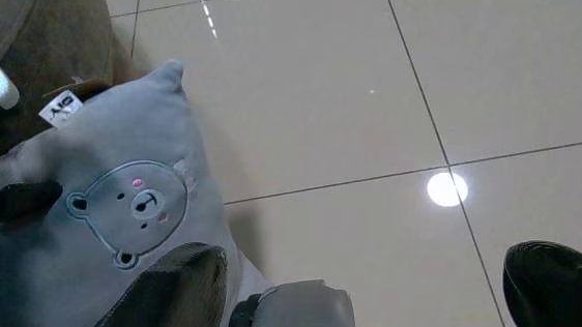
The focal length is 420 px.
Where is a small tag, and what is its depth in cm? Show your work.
Pixel: (65, 103)
Opposite edges: (48, 121), (74, 95)
Size in pixels = sqrt((74 - 48)**2 + (121 - 95)**2) = 37 px
Physical size ~ 2.8 cm
Depth = focal length * physical size / size in pixels = 420 * 2.8 / 37 = 31.8 cm
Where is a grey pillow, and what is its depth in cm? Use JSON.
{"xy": [141, 197], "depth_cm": 33.7}
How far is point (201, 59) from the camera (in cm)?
86.8
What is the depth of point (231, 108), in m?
0.802
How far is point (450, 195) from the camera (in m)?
0.684
